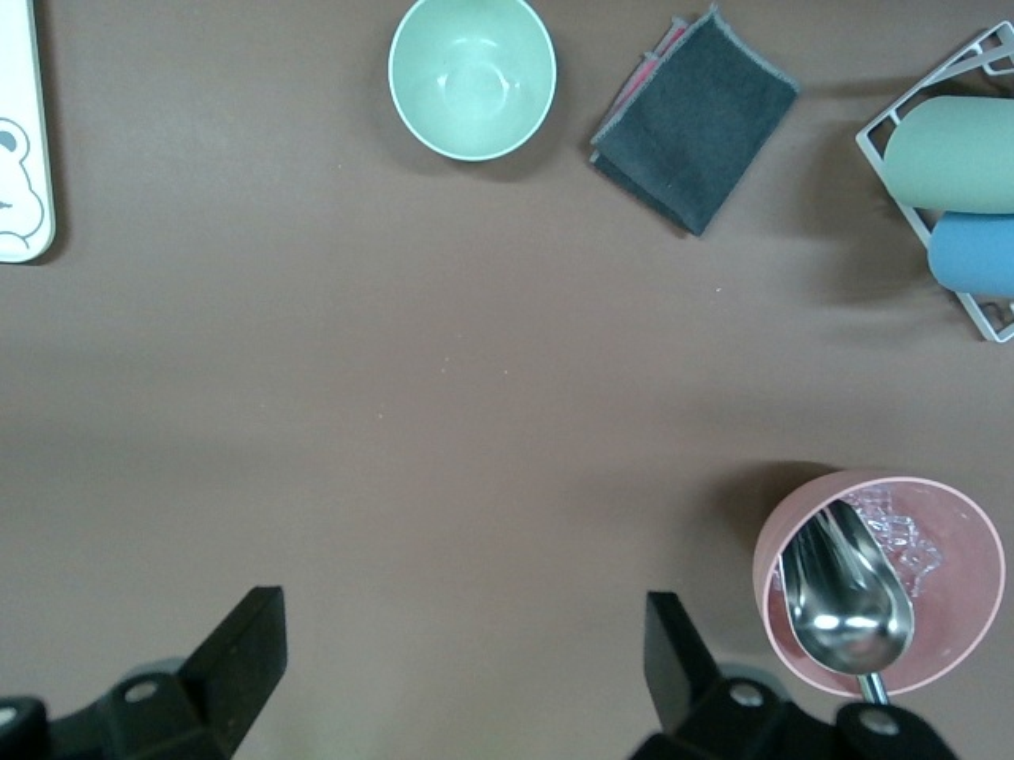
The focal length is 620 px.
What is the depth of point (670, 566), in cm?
58.5
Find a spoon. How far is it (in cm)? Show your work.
Location: (880, 578)
Opposite edges: (796, 636), (899, 579)
Size in the image = sqrt((899 - 796)^2 + (636 - 579)^2) = 118 px
Physical size ≈ 9.6 cm
Distance from the camera = focal length * physical size / size in the image = 620 * 9.6 / 118 = 50.4 cm
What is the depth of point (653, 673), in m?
0.138
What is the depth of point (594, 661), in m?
0.606
